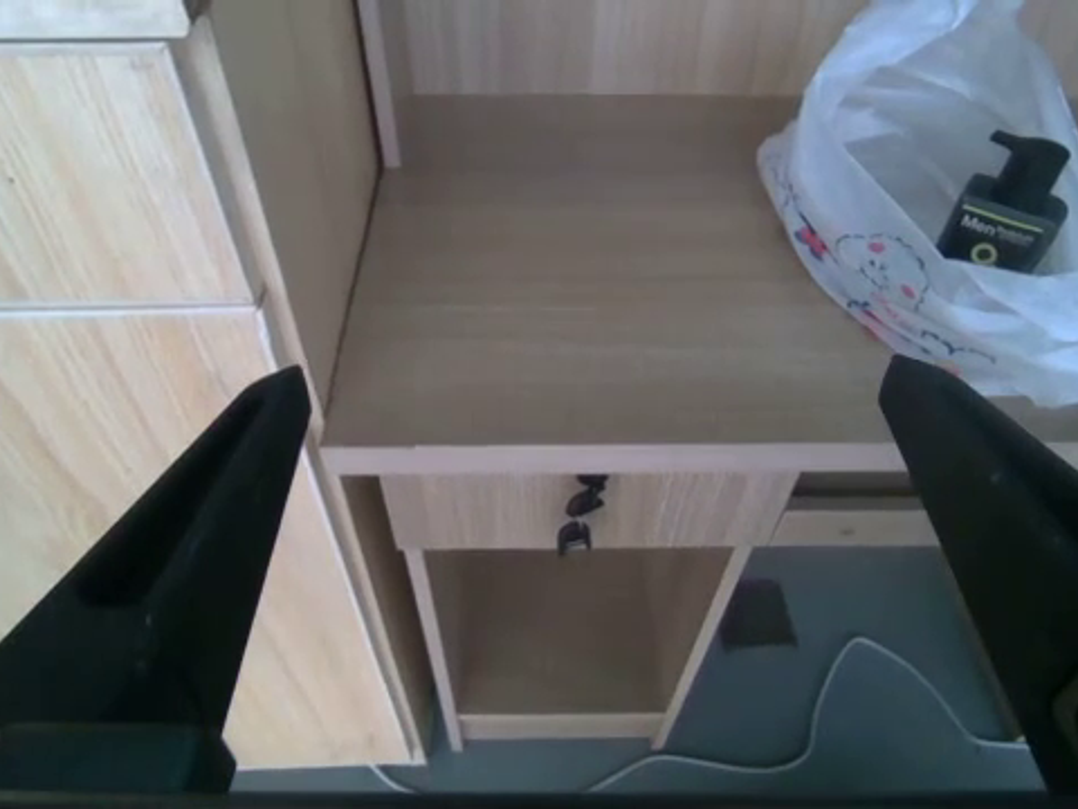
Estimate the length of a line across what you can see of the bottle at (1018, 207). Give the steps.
True size ≈ 6.1 cm
Edges: (969, 183), (1059, 228)
Size in the image = √((1059 − 969)² + (228 − 183)²) = 101 px
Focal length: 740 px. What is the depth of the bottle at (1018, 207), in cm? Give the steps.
Depth = focal length × true size / size in the image = 740 × 6.1 / 101 = 44.7 cm
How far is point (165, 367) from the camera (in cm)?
41.5
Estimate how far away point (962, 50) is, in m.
0.60
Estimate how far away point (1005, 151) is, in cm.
59.8
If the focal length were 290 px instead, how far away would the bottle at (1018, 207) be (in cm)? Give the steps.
Depth = focal length × true size / size in the image = 290 × 6.1 / 101 = 17.5 cm
